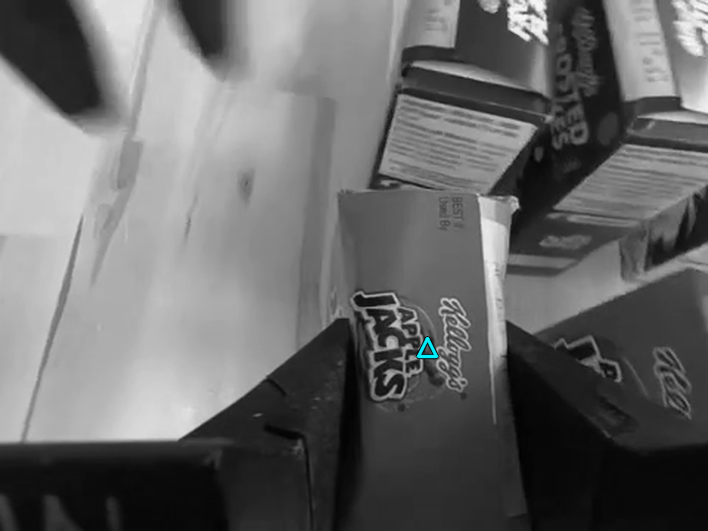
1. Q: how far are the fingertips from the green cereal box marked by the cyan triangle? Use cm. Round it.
2
